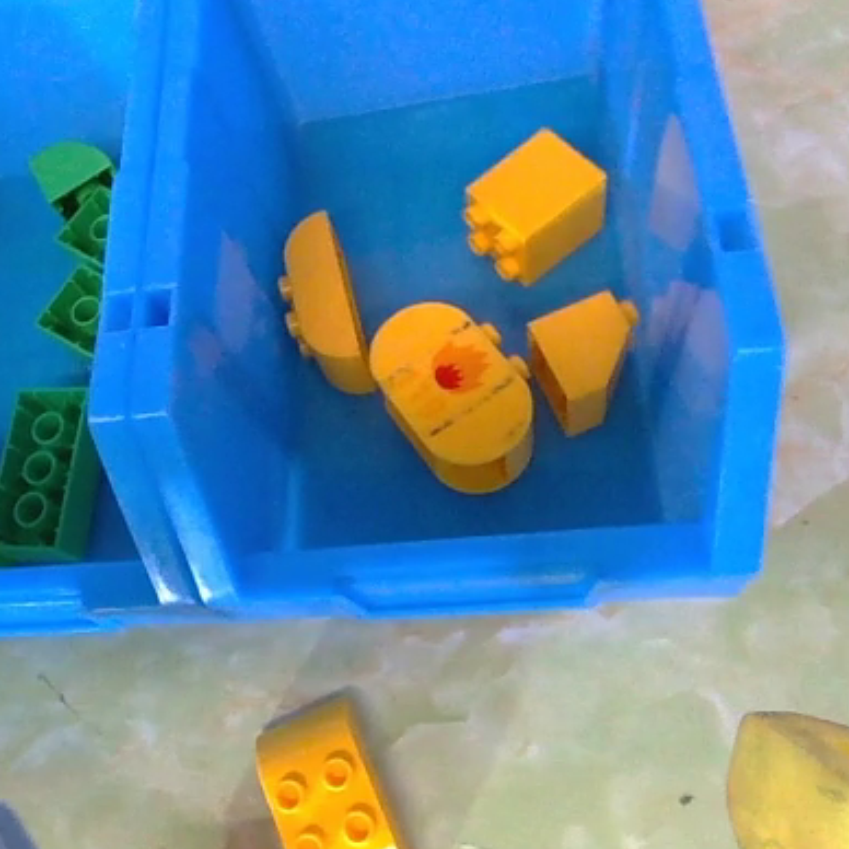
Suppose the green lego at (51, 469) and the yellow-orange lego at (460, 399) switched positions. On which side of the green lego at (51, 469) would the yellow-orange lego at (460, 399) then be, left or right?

left

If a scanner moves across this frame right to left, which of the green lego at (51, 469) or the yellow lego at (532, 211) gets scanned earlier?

the yellow lego

